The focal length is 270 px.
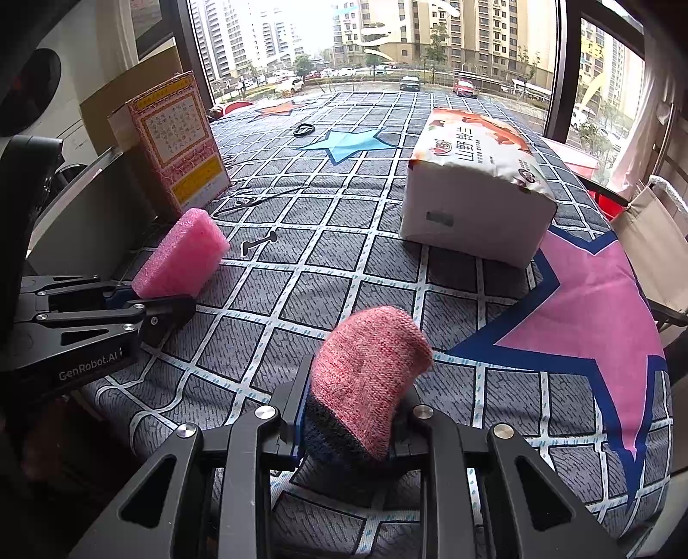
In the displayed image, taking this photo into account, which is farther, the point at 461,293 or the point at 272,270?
the point at 272,270

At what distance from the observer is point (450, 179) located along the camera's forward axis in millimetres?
131

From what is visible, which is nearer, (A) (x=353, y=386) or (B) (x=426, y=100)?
(A) (x=353, y=386)

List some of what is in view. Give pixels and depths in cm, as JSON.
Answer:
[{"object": "grid-patterned cloth", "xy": [387, 267], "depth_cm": 16.8}, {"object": "knitted sock", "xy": [366, 383], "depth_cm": 7.8}]

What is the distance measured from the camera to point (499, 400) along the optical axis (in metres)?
0.108

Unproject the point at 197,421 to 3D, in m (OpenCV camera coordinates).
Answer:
(-0.079, 0.068, 0.114)

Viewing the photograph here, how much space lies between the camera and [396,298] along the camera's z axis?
0.153 metres

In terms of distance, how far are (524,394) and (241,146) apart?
18.17 inches

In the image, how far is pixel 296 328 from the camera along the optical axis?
14.6cm

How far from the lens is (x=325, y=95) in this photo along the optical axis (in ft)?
1.764

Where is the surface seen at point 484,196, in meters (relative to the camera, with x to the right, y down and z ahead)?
(0.079, -0.056, 0.130)

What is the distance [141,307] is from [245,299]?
0.223 feet

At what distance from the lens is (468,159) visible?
0.127m

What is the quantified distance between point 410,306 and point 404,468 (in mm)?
96

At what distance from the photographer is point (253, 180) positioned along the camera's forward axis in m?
0.265

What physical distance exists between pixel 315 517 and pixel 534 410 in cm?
11.6

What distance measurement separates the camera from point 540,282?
0.147 meters

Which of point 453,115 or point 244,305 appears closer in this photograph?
point 244,305
